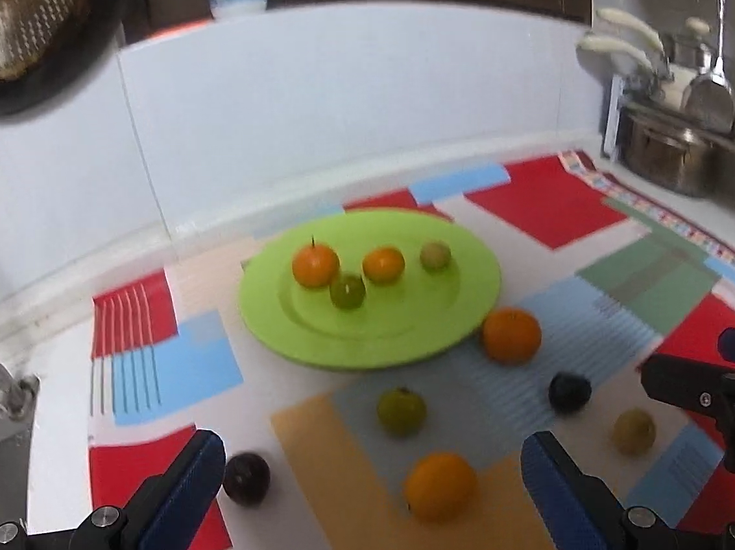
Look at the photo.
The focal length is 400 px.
Query: Would shifting the small orange fruit near (512, 334) to the right, in the camera's view, reduce its clearance from the green fruit near (401, 407)?
Result: no
Query: Which direction, left or right, must x grow across the image so that the green fruit near (401, 407) gets a larger x than the dark round fruit near (246, 481)?
Result: right
Query: To make space for a caption beside the small orange fruit near (512, 334), away from the dark round fruit near (246, 481), should the image be padded on the left or right edge?
Result: right
Query: Calling sorted(objects, key=lambda o: o.y) on pixel coordinates with y pointing down, which is last, the dark round fruit near (246, 481) or the small orange fruit near (512, 334)?
Result: the dark round fruit
